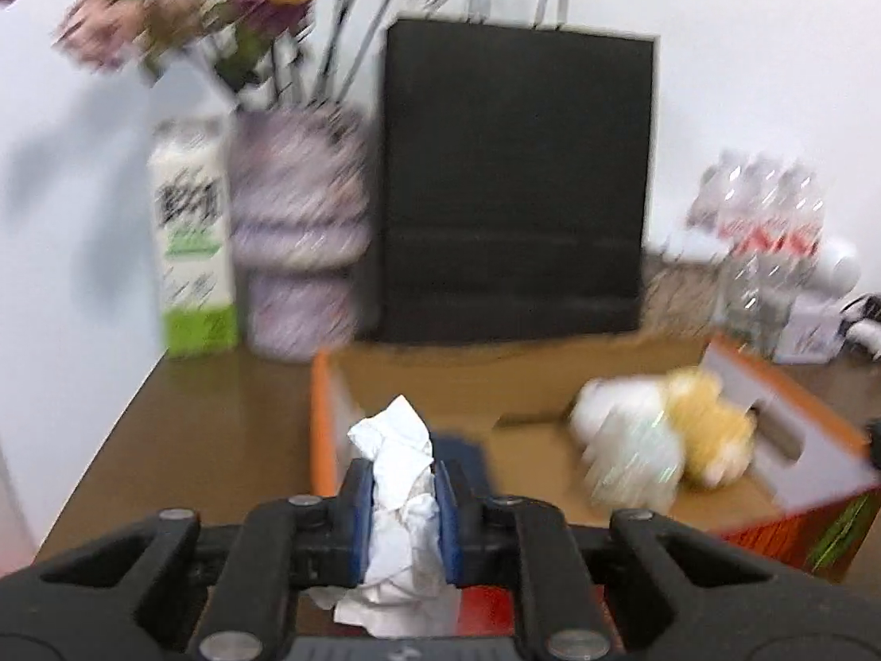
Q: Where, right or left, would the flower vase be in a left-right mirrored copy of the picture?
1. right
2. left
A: 1.
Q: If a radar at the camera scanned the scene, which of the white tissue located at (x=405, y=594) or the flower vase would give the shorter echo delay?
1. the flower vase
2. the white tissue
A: 2.
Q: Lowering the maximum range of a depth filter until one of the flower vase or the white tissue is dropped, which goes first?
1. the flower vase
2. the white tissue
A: 1.
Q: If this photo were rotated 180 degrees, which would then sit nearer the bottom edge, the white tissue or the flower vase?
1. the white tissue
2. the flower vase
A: 2.
